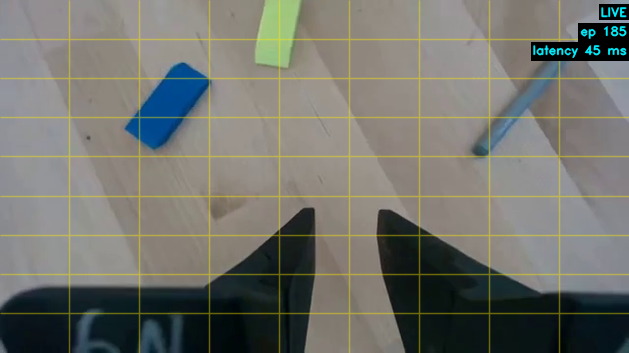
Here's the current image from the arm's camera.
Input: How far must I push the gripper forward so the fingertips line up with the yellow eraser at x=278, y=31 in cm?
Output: 10.1cm.
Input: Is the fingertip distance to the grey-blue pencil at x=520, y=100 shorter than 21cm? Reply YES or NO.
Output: YES
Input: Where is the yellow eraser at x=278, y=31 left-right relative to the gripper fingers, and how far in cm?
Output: 3.1cm to the left or so.
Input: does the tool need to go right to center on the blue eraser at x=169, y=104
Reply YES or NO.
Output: NO
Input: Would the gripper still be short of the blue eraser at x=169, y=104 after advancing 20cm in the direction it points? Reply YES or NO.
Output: NO
